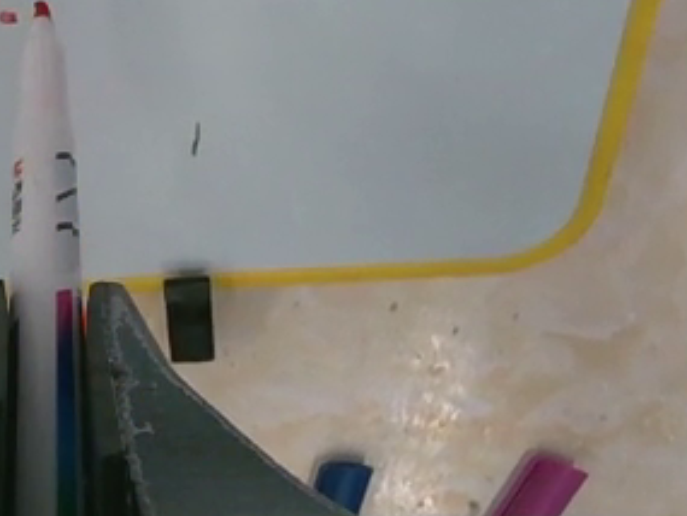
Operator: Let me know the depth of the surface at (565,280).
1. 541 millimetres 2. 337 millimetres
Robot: 2.
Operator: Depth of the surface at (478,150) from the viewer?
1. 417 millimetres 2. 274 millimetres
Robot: 2.
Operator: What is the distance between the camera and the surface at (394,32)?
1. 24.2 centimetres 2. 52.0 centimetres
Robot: 1.
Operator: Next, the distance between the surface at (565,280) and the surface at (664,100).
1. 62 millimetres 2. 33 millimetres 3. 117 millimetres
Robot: 1.
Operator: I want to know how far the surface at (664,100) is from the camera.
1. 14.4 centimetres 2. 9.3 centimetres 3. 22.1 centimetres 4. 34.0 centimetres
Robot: 4.
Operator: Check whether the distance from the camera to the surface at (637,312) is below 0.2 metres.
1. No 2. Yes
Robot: 1.
